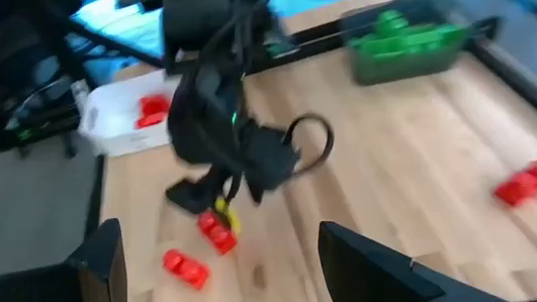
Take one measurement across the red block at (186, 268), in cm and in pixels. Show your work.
Physical span ~ 6.8 cm
Endpoints: (165, 254), (205, 280)
Span in the image = sqrt((205 - 165)**2 + (280 - 254)**2) = 48 px
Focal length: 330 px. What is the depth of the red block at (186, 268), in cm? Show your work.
Distance = focal length * physical span / span in the image = 330 * 6.8 / 48 = 46.8 cm
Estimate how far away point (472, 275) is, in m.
0.391
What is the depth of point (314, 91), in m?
0.644
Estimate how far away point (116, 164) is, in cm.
65.1
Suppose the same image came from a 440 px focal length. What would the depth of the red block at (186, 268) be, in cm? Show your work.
Distance = focal length * physical span / span in the image = 440 * 6.8 / 48 = 62.3 cm
